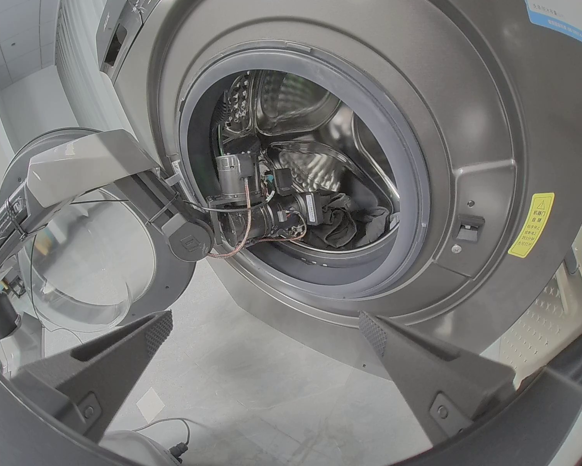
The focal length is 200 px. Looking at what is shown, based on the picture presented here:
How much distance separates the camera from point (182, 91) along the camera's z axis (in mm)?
178

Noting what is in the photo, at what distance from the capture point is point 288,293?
355 mm

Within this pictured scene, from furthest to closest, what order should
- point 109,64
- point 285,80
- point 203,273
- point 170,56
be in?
point 203,273, point 285,80, point 109,64, point 170,56

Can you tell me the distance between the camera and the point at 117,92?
22.7cm

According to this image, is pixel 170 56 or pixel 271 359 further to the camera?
pixel 271 359

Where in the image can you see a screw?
[443,412]

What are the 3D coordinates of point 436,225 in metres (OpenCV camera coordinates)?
(0.115, -0.003, 0.142)

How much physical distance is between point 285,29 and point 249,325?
68.9 centimetres

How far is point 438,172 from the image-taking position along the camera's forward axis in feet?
0.39

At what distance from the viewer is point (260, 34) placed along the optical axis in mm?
105

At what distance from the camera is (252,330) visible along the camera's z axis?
0.60m

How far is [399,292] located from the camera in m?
0.21

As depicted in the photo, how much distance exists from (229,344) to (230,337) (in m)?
0.03

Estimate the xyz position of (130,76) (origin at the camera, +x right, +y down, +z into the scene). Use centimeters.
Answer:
(-23.2, -23.1, 18.4)

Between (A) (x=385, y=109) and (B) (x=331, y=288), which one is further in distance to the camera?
(B) (x=331, y=288)

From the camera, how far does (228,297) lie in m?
0.71

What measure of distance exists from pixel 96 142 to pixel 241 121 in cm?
40.9

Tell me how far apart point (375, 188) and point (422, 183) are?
0.36 meters
